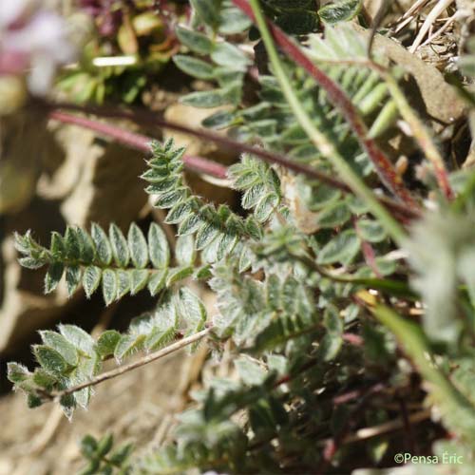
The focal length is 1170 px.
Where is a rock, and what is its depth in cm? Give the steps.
Pixel: (424, 83)
Edges: (353, 24), (457, 120)
Size in the image = sqrt((457 - 353)^2 + (120 - 24)^2) = 142 px
Actual size ≈ 2.3 cm
Distance from the camera = focal length * actual size / size in the image = 1170 * 2.3 / 142 = 19.0 cm
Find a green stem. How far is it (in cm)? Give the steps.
Pixel: (420, 135)
Edges: (386, 71), (453, 197)
Size in the image = sqrt((453 - 386)^2 + (197 - 71)^2) = 143 px
Actual size ≈ 2.0 cm
Distance from the camera = focal length * actual size / size in the image = 1170 * 2.0 / 143 = 16.4 cm
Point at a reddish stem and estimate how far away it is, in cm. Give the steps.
Pixel: (222, 141)
Edges: (37, 98), (419, 215)
Size in the image = sqrt((419 - 37)^2 + (215 - 98)^2) = 400 px
Actual size ≈ 5.1 cm
Distance from the camera = focal length * actual size / size in the image = 1170 * 5.1 / 400 = 14.9 cm
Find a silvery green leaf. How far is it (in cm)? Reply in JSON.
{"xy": [158, 247], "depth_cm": 19.5}
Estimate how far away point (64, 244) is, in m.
0.187
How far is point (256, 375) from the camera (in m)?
0.162
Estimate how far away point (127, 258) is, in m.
0.192
